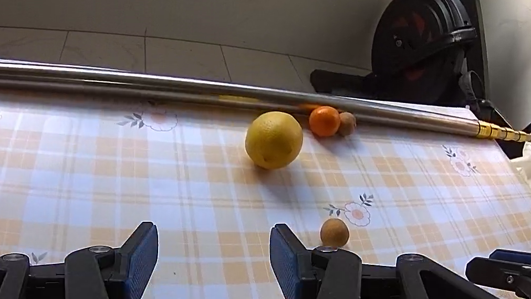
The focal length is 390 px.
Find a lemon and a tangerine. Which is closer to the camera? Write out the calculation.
Lemon: pixel (276, 135), depth ≈ 36.6 cm
Tangerine: pixel (325, 121), depth ≈ 44.4 cm
Comparison: 36.6 < 44.4
Answer: lemon
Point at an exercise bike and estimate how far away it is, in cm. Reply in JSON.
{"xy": [427, 50], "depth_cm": 114.8}
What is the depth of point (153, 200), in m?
0.336
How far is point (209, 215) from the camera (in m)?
0.339
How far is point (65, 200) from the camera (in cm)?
31.2
